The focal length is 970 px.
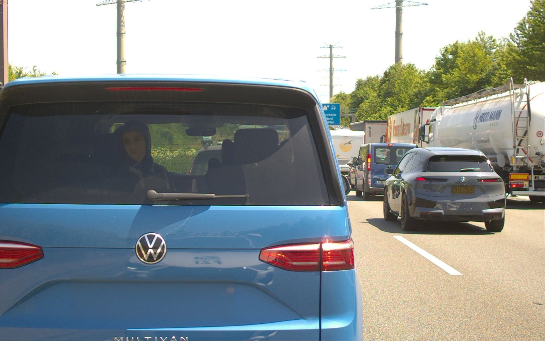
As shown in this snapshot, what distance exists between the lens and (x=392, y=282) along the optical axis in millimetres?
11651

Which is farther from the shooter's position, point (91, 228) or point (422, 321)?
point (422, 321)

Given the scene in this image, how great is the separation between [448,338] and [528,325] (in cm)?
110

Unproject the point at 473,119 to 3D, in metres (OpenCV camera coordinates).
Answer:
(7.37, -1.72, 35.34)

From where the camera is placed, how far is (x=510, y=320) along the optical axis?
29.3ft

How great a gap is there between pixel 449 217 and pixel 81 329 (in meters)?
15.1

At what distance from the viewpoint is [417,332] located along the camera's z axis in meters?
8.39

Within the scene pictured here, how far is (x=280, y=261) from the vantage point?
412 cm

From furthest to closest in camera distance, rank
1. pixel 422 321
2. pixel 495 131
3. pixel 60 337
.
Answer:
pixel 495 131, pixel 422 321, pixel 60 337

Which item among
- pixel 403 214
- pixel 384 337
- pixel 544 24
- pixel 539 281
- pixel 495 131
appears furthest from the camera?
pixel 544 24

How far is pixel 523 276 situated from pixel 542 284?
72 cm

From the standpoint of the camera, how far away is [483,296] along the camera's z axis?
10426 millimetres

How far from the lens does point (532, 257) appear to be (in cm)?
1470

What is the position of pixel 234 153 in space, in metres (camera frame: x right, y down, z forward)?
(-0.16, -0.06, 4.19)

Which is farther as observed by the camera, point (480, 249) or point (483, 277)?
point (480, 249)

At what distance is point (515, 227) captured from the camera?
67.6 ft

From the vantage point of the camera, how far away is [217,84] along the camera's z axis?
447 cm

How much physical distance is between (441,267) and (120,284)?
9678mm

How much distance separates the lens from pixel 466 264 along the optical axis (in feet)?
44.9

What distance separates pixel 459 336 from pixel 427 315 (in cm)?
102

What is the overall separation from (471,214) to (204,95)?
14971 millimetres

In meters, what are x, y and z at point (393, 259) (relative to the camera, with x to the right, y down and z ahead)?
(1.79, 1.33, 14.12)

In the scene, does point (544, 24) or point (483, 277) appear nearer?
point (483, 277)
